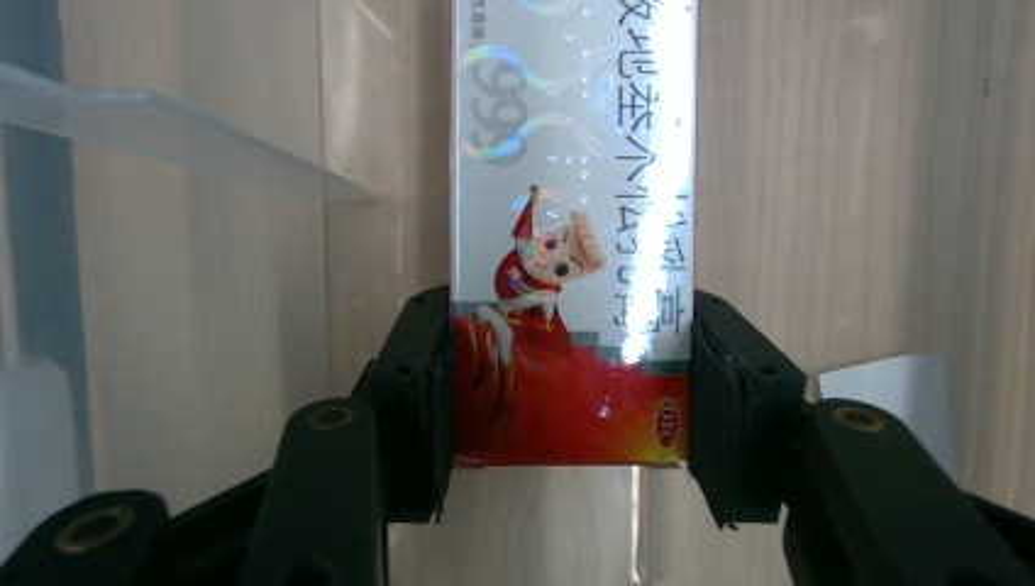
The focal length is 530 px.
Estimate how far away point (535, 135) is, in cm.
8.8
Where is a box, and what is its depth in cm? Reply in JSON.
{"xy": [572, 69], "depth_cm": 8.7}
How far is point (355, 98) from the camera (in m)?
0.135
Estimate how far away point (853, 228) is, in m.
0.139
